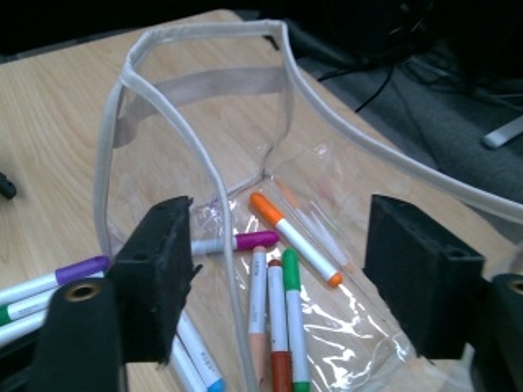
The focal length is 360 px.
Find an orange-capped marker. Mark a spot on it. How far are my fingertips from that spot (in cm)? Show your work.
Where the fingertips would meet: at (277, 216), depth: about 11.2 cm
Orange-capped marker: at (272, 216), depth: about 38.6 cm
Ahead = object depth - fingertip depth = 38.6 - 11.2 = 27.4 cm
Right of the fingertips: about 1.6 cm
Down from the fingertips: about 1.5 cm
Total distance = sqrt(ahead^2 + right^2 + down^2) = sqrt(27.4^2 + 1.6^2 + 1.5^2) = 27.5 cm
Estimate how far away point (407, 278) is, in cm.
8.1
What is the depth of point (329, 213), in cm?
41.4
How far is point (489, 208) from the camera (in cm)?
17.4
